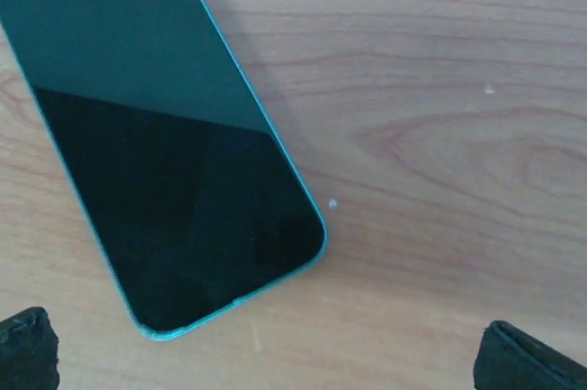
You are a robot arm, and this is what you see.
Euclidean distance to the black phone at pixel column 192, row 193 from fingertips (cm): 6.7
